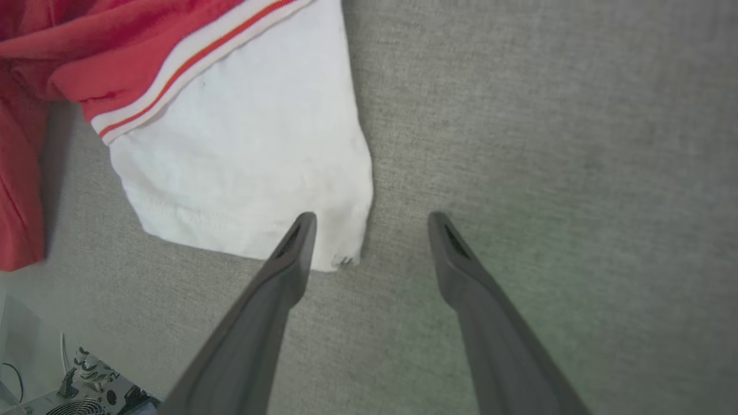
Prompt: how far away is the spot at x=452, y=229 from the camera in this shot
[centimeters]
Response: 9.8 centimeters from the camera.

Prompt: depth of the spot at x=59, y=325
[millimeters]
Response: I'd say 177 millimeters.

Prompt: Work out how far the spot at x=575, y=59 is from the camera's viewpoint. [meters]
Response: I'd say 0.099 meters.

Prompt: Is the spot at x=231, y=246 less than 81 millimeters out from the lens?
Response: Nope

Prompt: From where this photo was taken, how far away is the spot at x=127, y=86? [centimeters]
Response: Somewhere near 14.2 centimeters.

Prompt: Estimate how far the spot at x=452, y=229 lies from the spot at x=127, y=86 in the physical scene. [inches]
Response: Close to 6.9 inches.

